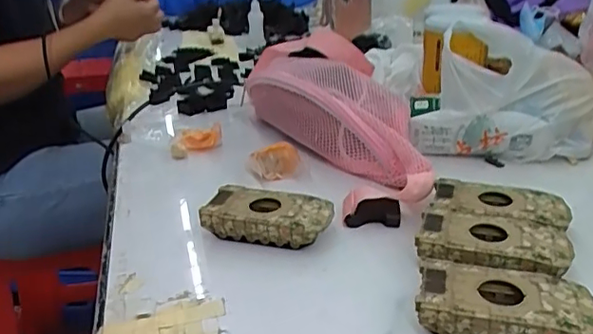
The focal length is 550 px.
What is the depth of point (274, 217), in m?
0.409
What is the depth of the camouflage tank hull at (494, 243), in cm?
37.2
